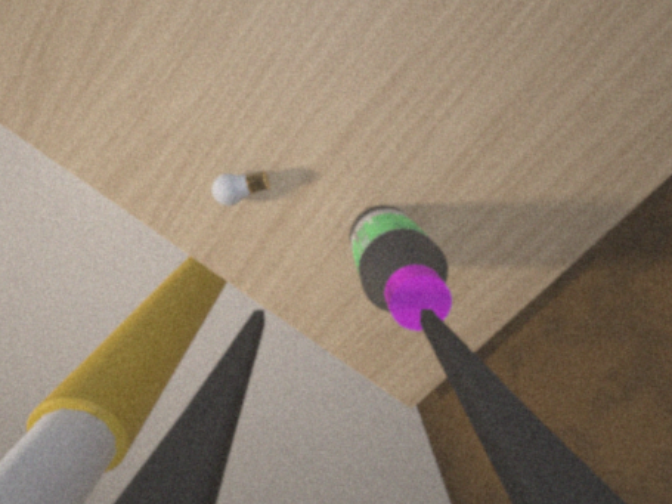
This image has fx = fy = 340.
What distance separates point (390, 127) from the bulb seen at (238, 186)? I need it in centimeters. A rough figure will do.
=> approx. 12 centimeters
What depth does the camera see the bulb seen at (238, 186) at? I need it in centimeters. A rough figure will do.
=> approx. 23 centimeters
Is point (281, 278) in front of the bottle seen at (399, 265), as seen from the camera? (Y/N)
=> N
How far is point (367, 365) from where the picture was taken? I need it in centimeters. A rough figure will do.
=> approx. 31 centimeters
hey which is further back, point (185, 99) or point (449, 393)
=> point (449, 393)
If I'm looking through this camera, how far away is point (290, 305)? I need it in centimeters. A rough figure will do.
=> approx. 28 centimeters
